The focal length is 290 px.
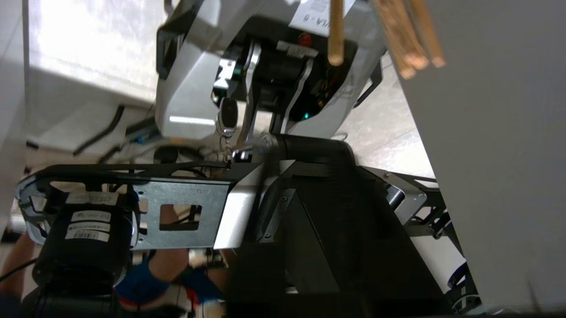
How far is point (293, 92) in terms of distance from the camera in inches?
30.43

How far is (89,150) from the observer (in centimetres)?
128.9

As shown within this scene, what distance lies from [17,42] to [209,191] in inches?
28.91

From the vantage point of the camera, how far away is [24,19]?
0.726 meters

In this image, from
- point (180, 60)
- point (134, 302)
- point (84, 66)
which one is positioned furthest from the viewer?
point (134, 302)

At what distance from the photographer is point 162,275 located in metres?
1.284

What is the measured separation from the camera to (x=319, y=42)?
0.607 m

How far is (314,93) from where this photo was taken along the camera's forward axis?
2.767ft

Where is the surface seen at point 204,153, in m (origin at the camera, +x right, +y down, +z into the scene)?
(-0.384, -0.049, 1.406)

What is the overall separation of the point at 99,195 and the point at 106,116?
0.927 meters

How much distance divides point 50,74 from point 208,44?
25.87 inches

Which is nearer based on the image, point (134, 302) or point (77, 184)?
point (77, 184)

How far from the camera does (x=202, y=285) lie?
1430 millimetres

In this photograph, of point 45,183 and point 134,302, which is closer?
point 45,183

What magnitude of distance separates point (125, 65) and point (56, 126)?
1.567 ft

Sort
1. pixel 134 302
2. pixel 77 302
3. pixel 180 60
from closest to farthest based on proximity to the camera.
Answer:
pixel 77 302 < pixel 180 60 < pixel 134 302

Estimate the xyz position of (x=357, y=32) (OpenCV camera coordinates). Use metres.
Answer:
(0.162, -0.289, 0.625)

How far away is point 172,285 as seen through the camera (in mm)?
1353

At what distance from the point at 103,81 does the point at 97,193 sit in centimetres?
78.3

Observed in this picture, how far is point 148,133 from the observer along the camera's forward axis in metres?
1.171

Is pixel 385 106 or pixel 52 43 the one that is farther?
pixel 385 106

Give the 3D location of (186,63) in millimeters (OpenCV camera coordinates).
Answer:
(-213, -220, 629)

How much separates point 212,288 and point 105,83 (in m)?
1.059
